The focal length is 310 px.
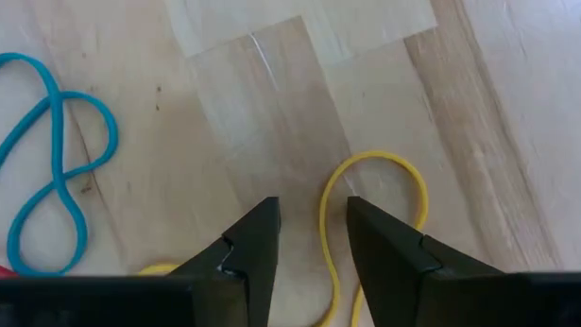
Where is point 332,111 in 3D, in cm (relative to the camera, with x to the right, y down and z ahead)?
(1.2, -1.6, 9.2)

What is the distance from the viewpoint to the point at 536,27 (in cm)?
9.1

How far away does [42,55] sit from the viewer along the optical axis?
0.089 m

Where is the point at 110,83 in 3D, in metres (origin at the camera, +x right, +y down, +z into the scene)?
(-0.053, -0.023, 0.090)

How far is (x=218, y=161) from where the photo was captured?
0.093 m

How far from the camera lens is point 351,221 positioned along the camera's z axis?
95 mm

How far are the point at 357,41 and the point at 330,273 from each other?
0.233 ft

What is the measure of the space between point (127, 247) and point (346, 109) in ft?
0.259

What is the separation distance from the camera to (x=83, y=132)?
91mm

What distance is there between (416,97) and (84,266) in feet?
0.374

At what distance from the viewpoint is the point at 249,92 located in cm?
9.1

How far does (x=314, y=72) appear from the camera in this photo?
0.091m

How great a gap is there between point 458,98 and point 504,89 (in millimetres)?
14

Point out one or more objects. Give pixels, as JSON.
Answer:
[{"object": "yellow band", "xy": [423, 198]}]

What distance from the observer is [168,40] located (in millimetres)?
89
